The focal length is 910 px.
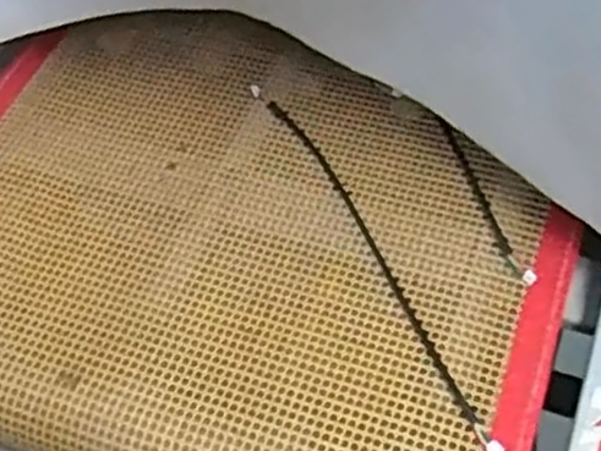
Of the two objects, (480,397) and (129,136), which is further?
(129,136)

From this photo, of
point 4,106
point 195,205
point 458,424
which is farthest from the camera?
point 4,106

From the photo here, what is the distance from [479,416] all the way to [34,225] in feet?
0.935

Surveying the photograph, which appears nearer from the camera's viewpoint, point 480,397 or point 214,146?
point 480,397

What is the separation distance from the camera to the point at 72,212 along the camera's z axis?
556mm

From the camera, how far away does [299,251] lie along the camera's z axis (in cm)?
52.4

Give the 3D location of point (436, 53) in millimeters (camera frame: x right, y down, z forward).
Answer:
(71, -91, 473)

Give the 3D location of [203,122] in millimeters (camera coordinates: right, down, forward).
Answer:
(-61, -65, 575)

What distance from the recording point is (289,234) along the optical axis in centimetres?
53.0

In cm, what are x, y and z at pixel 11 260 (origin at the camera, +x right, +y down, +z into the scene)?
(-17.0, 2.1, 54.7)

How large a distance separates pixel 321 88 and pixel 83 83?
0.511ft

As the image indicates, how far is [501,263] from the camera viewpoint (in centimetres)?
49.6

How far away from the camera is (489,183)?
53.2cm

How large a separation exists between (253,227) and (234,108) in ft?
0.289

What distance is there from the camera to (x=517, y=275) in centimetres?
48.8

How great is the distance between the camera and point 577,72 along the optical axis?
412mm

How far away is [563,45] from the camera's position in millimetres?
407

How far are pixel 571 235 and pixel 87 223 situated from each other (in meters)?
0.283

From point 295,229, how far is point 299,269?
0.088 feet

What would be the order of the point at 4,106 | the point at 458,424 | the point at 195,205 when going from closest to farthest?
1. the point at 458,424
2. the point at 195,205
3. the point at 4,106

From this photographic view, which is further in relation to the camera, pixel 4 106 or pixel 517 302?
pixel 4 106

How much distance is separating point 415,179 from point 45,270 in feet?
0.740

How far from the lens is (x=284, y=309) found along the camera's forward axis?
508 millimetres
